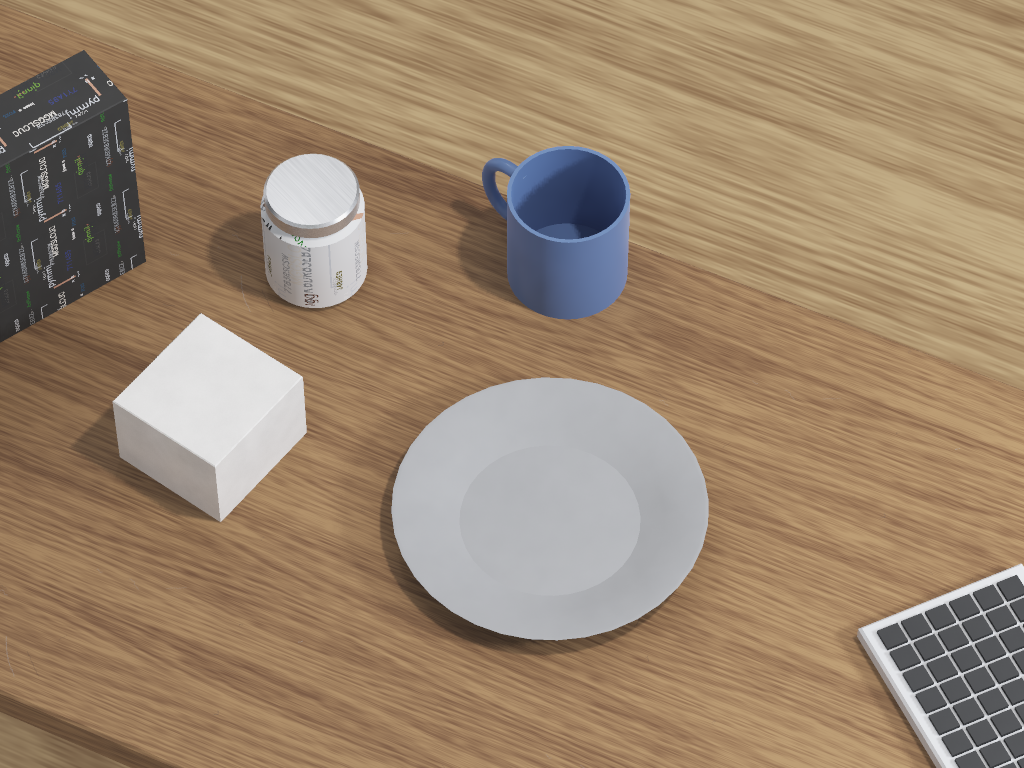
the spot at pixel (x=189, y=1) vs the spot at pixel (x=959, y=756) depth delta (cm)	150
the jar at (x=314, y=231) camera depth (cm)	304
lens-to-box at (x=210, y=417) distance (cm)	298
